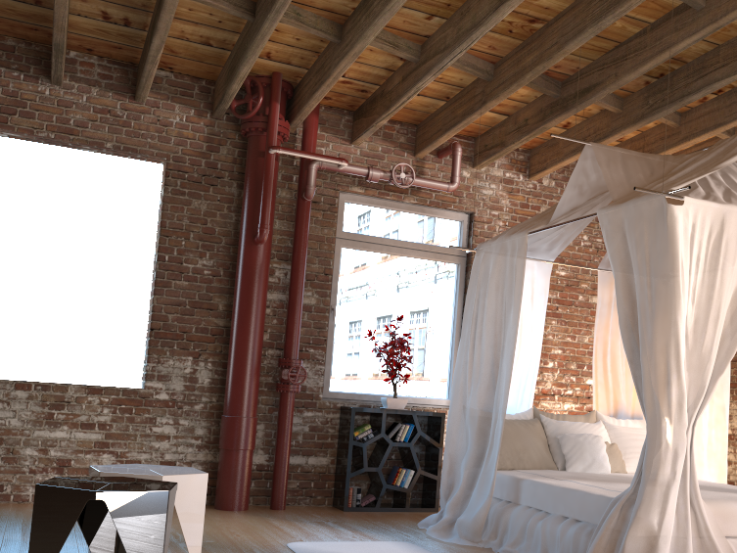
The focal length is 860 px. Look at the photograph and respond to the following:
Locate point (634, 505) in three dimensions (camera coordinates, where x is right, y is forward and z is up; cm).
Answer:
(136, 422, -116)

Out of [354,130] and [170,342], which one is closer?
[170,342]

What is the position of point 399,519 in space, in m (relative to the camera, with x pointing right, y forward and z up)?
(0.25, 6.66, -1.90)

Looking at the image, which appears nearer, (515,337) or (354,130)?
(515,337)

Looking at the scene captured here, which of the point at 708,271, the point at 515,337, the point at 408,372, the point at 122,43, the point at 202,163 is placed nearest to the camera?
the point at 708,271

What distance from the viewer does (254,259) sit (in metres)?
6.89

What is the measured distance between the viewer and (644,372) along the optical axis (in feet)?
14.4

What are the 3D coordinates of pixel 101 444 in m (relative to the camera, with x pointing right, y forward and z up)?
(-1.99, 6.66, -1.27)

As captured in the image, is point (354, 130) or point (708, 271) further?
point (354, 130)

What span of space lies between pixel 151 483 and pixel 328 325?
11.7 feet

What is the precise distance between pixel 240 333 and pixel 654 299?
3473mm

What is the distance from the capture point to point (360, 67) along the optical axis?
672cm

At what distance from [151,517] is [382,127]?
187 inches

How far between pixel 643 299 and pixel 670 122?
3.00 meters

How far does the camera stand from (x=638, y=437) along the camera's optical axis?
6487 mm

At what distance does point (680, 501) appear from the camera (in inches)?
166

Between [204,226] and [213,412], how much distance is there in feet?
4.86

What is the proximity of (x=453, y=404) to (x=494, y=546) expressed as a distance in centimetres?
118

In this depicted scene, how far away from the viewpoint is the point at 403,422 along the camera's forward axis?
7446mm

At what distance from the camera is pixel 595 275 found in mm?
8317

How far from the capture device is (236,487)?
6646 millimetres

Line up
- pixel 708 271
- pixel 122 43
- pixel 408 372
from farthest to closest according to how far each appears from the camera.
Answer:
pixel 408 372 > pixel 122 43 > pixel 708 271

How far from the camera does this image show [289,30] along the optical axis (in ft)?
20.5
